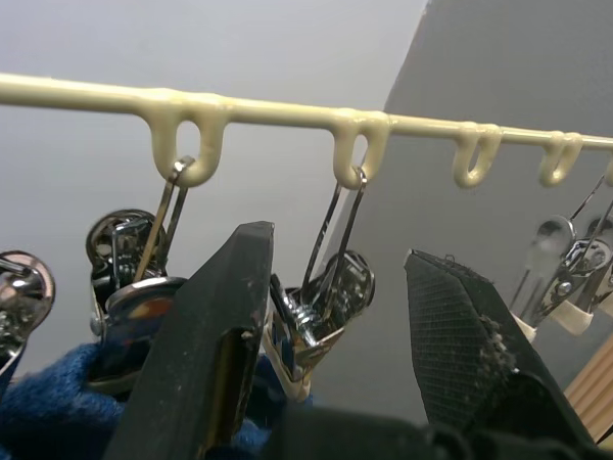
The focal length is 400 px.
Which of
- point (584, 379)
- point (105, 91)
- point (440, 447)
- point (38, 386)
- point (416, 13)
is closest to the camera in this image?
point (440, 447)

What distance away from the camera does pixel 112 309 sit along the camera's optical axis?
0.096 metres

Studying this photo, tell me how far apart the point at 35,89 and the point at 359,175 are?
0.073 meters

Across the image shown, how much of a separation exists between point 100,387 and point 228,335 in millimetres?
54

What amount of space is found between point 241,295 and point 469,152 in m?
0.083

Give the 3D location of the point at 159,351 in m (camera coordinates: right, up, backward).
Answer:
(-0.023, -0.019, -0.063)

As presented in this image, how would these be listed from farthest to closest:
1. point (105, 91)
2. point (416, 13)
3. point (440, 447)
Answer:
1. point (416, 13)
2. point (105, 91)
3. point (440, 447)

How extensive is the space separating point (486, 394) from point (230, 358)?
4.1 centimetres

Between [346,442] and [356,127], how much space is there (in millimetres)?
64

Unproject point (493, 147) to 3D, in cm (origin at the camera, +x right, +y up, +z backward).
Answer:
(5.7, 2.5, -12.0)

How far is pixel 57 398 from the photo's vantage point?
0.312 feet

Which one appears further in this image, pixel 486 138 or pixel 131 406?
pixel 486 138

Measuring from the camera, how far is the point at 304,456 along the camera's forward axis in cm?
4.2

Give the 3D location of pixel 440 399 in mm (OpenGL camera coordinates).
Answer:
(25, -32, -74)

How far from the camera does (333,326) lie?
4.59 inches

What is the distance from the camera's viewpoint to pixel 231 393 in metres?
0.066

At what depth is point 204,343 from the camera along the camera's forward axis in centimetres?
6.2

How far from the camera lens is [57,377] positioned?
0.321 feet

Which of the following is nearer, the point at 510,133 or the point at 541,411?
the point at 541,411

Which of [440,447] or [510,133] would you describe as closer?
[440,447]

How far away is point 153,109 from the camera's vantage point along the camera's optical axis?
8.0cm

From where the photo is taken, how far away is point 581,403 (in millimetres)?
447

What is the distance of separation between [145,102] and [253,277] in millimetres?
40
